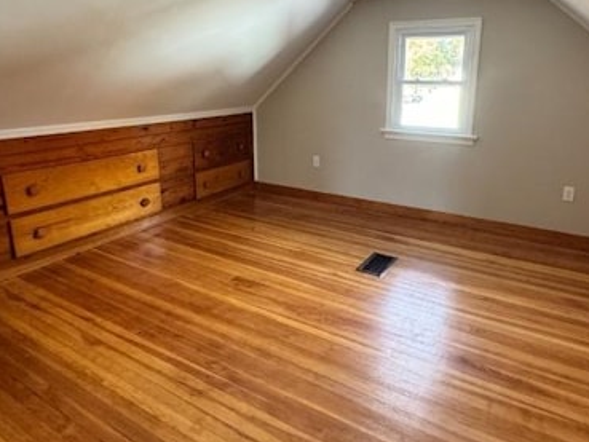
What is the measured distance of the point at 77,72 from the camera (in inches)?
94.6

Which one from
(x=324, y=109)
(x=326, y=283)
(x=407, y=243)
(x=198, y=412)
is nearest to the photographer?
(x=198, y=412)

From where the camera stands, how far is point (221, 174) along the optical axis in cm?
427

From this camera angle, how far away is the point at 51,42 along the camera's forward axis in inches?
80.4

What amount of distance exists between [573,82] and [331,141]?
205cm

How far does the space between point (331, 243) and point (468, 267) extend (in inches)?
39.3

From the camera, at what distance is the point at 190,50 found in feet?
8.92

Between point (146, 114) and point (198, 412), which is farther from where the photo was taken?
point (146, 114)

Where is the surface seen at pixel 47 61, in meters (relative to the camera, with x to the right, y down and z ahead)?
(-1.25, -0.84, 2.18)

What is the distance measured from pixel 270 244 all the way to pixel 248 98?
1.68m

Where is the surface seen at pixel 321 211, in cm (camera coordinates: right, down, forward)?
(28, -12, 396)

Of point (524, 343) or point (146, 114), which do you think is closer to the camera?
point (524, 343)

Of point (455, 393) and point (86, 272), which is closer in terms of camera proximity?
point (455, 393)

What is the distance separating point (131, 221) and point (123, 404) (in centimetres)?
198

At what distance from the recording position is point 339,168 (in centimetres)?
399

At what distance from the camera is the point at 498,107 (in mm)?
3013

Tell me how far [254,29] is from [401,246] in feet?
6.26

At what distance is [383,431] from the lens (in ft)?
5.35

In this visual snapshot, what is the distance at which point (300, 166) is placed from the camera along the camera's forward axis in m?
4.26

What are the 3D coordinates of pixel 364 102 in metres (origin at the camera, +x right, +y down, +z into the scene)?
(0.65, -1.08, 3.63)

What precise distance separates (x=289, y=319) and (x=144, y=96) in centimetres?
193

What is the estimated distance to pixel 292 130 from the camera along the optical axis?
4.17 metres

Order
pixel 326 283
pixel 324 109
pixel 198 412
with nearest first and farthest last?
1. pixel 198 412
2. pixel 326 283
3. pixel 324 109
